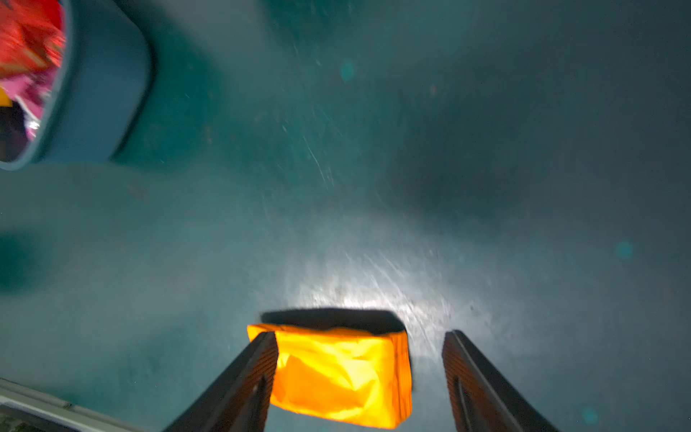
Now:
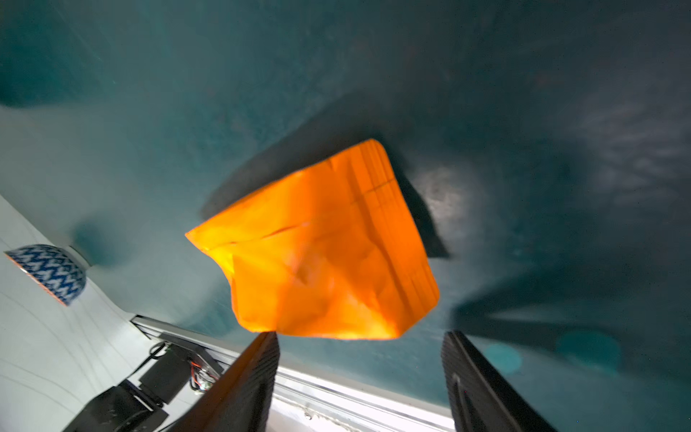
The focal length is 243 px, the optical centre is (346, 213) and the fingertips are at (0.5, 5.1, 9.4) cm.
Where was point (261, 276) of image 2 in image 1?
[315, 375]
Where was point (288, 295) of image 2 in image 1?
[340, 393]
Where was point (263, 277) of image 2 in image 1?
[317, 376]
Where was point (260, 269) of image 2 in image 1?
[316, 371]
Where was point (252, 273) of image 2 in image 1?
[307, 371]
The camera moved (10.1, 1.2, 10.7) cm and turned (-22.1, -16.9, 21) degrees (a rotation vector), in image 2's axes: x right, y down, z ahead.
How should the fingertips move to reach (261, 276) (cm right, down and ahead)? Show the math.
In image 1: (315, 375)
Lens distortion: small
With the camera's turn undone = (315, 375) rotated by (22.1, 16.9, -21) degrees = (423, 255)
Shift in x = 423 - 261 = 162 px
Pixels from centre = 423 - 346 = 77 px
Depth = (focal length · move right - pixels from centre · move ahead) / shift = (243 · 10.1 - 77 · 10.7) / 162 = (2454.3 - 823.9) / 162 = 1630.4 / 162 = 10.1 cm
Right of the camera ≈ -3.6 cm
Down from the camera ≈ 2.4 cm
From the fingertips = (right, down, depth) - fingertips = (-3.6, 2.4, 10.1) - (0.5, 5.1, 9.4) = (-4.1, -2.7, 0.7) cm
Would closing now pinch that exact spot? no
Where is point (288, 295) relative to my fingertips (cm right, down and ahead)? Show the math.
In image 1: (340, 393)
Lens distortion: small
With the camera's turn undone = (340, 393) rotated by (22.1, 16.9, -21) degrees = (450, 263)
Shift in x = 450 - 288 = 162 px
Pixels from centre = 450 - 346 = 104 px
Depth = (focal length · move right - pixels from centre · move ahead) / shift = (243 · 10.1 - 104 · 10.7) / 162 = (2454.3 - 1112.8) / 162 = 1341.5 / 162 = 8.3 cm
Right of the camera ≈ -2.0 cm
Down from the camera ≈ 2.6 cm
From the fingertips = (right, down, depth) - fingertips = (-2.0, 2.6, 8.3) - (0.5, 5.1, 9.4) = (-2.5, -2.5, -1.1) cm
Would closing now pinch that exact spot? no
